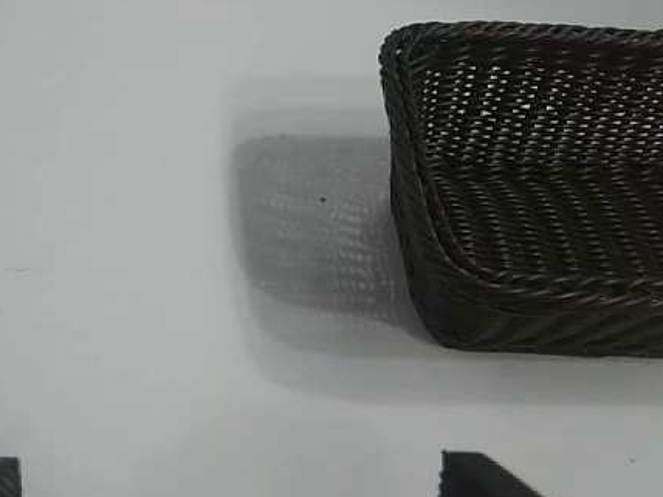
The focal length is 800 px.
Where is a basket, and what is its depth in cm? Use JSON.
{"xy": [556, 183], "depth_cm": 51.0}
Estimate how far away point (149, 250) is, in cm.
46.7
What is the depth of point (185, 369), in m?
0.418
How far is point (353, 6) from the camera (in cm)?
64.1
